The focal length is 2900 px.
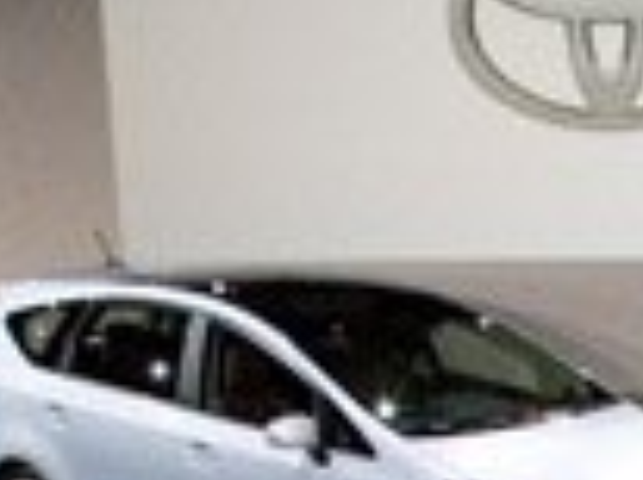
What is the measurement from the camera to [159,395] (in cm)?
968

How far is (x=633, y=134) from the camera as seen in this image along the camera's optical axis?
12859 millimetres

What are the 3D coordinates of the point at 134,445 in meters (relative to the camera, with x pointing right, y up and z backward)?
(-0.59, -0.67, -9.72)

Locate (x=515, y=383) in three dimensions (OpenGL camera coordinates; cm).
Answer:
(66, -49, -1006)

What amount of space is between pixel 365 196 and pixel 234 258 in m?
0.66

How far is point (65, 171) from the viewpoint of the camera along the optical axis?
44.4 feet

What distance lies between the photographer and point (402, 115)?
42.7 ft

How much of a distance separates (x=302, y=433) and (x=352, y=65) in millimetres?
4132

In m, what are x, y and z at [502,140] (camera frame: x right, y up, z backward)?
(0.79, 0.44, -12.96)

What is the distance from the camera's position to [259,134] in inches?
516

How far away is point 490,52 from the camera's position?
12.9 meters

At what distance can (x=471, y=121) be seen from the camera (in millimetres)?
12958

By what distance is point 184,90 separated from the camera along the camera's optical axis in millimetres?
13134

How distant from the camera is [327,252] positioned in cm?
1322
